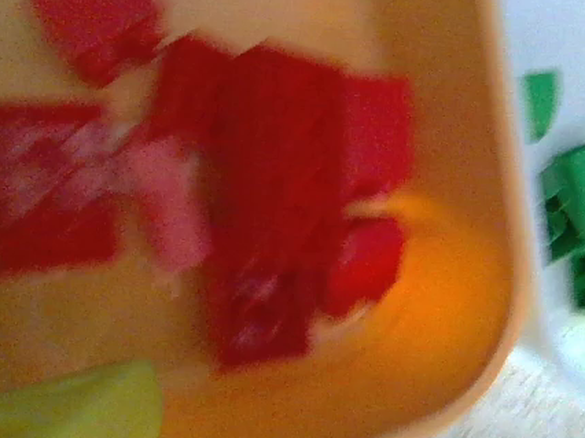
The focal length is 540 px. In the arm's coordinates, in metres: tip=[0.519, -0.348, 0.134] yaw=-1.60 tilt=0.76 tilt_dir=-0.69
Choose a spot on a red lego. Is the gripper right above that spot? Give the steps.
Red lego: at (100, 15)
Spot straight below the gripper: (239, 327)
Error right in the picture ≈ -0.046 m
Error up in the picture ≈ 0.090 m
Picture right, in the arm's axes = (cos(yaw), sin(yaw)) = (cos(-1.60), sin(-1.60)) = (-0.029, -1.000)
Picture up, in the arm's axes = (-sin(yaw), cos(yaw)) = (1.000, -0.029)
Move = error right * picture right + error up * picture up = -0.046 * (-0.029, -1.000) + 0.090 * (1.000, -0.029) = (0.091, 0.043) m
Goal = tip + move = (0.519, -0.348) + (0.091, 0.043) = (0.610, -0.305) m
Length of the move = sqrt(0.091^2 + 0.043^2) = 0.101 m
Lined up (within 0.02 m)? 0.101 >= 0.02, so no
